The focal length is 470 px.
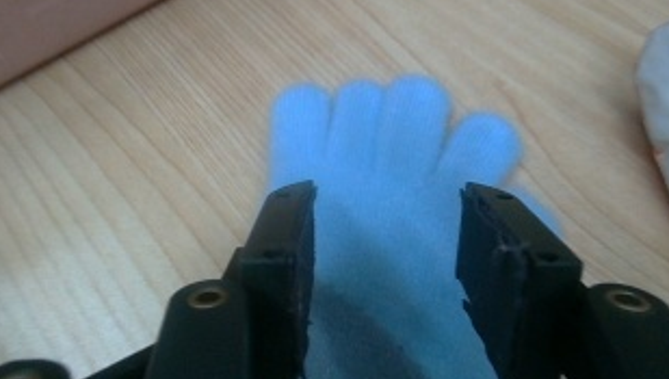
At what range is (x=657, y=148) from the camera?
128mm

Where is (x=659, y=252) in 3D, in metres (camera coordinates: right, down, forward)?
(0.089, 0.017, 0.127)

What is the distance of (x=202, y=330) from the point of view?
2.40 inches

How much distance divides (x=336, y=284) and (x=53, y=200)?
0.096 meters

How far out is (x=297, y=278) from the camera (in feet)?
0.239

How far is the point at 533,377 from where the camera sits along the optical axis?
0.071 meters

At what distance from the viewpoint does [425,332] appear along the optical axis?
93 millimetres

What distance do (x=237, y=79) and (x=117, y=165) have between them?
0.157 ft

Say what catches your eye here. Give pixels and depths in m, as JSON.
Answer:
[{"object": "light blue glove", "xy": [392, 267], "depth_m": 0.101}]

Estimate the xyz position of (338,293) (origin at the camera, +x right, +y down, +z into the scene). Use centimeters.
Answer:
(0.1, 2.2, 9.8)

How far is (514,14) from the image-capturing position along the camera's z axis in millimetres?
172

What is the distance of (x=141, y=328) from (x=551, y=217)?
0.381ft

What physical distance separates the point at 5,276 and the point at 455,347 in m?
0.122

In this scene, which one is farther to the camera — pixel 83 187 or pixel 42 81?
pixel 42 81

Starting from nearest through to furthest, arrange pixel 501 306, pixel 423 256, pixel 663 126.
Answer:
pixel 501 306, pixel 423 256, pixel 663 126

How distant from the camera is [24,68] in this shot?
6.36 inches

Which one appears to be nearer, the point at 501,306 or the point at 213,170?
the point at 501,306

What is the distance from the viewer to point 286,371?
0.072m
